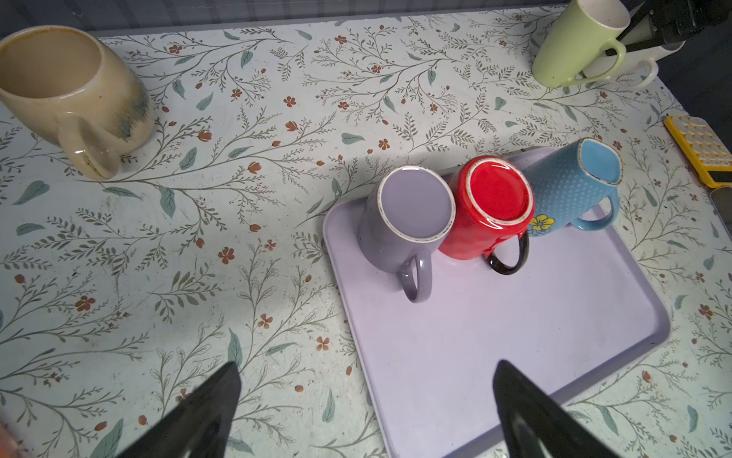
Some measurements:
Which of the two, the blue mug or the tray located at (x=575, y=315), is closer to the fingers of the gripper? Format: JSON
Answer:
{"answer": "blue mug"}
